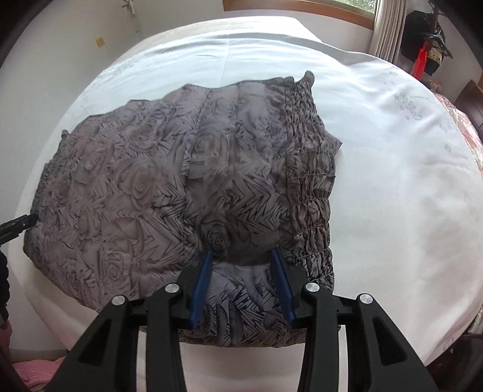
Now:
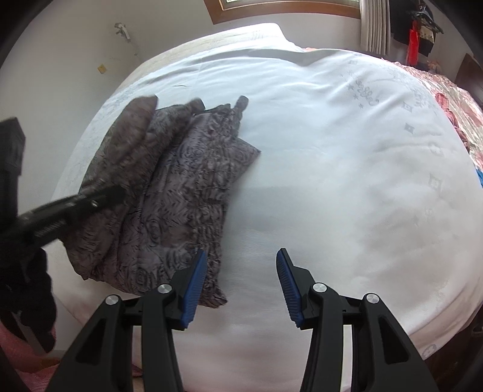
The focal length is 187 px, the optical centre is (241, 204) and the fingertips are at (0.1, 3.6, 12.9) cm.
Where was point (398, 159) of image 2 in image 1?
[442, 174]
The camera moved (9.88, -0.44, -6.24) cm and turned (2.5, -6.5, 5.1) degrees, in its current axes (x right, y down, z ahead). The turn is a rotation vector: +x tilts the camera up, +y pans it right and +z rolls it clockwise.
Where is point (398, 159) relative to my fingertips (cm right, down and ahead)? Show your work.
In image 1: (442, 174)
Lens distortion: too large to triangulate
Depth by eye ≈ 18.1 cm
Right of the camera ≈ 21.5 cm
Down from the camera ≈ -6.2 cm
Offset = (right, down, depth) - fingertips = (21.5, -6.2, 18.1) - (0.1, 3.6, 12.9) = (21.4, -9.8, 5.2) cm
Between the fingers? no
